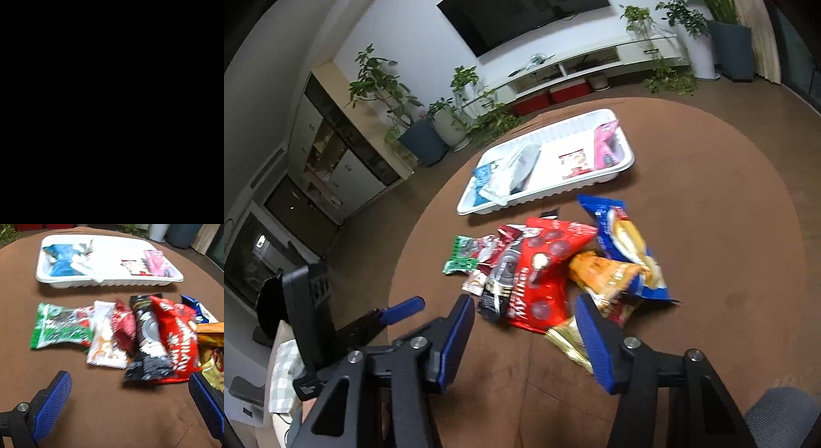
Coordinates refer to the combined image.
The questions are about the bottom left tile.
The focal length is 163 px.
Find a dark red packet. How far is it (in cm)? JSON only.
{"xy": [125, 324], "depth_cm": 19.9}
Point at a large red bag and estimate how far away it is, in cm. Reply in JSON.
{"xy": [178, 342], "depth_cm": 19.0}
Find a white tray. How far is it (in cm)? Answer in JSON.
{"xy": [108, 282], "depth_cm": 29.7}
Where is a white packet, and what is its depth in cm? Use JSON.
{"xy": [104, 342], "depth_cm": 20.4}
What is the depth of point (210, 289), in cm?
44.3
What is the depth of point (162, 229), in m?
2.190
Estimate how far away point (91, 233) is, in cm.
48.8
